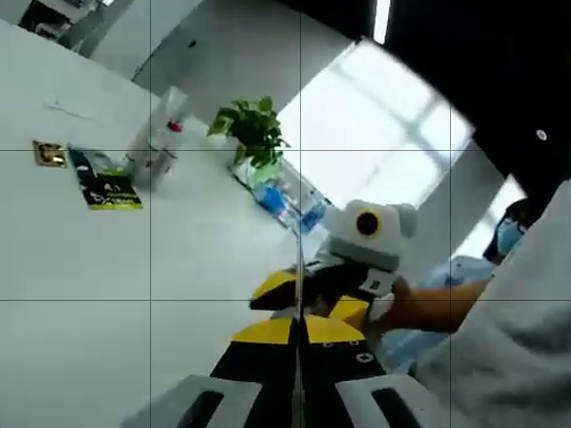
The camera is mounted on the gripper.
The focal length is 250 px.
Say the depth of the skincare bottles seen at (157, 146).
15.2 inches
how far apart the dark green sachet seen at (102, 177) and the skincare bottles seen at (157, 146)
4.5 inches
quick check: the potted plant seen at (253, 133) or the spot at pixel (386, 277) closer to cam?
the spot at pixel (386, 277)
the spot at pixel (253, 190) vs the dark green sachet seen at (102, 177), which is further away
the spot at pixel (253, 190)
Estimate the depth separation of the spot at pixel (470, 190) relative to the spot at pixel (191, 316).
72.6 inches
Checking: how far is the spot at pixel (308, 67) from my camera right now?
96.1 inches
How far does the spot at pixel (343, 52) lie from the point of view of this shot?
92.9 inches
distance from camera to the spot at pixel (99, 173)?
12.6 inches
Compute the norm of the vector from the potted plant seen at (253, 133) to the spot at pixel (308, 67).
74.2 inches
